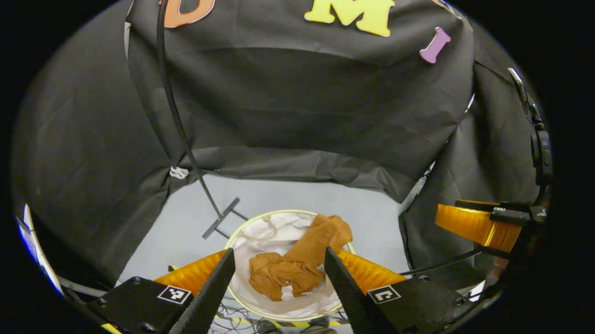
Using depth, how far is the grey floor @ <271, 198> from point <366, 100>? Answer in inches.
Straight line: 28.8 inches.
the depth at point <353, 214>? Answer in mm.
Approximately 954 millimeters.
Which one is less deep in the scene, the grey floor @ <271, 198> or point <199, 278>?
Point <199, 278> is closer to the camera.
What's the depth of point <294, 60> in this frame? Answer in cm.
Its depth is about 54.1 centimeters.
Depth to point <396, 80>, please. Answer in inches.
Around 23.2 inches.
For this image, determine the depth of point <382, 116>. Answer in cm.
Its depth is about 75.2 centimeters.
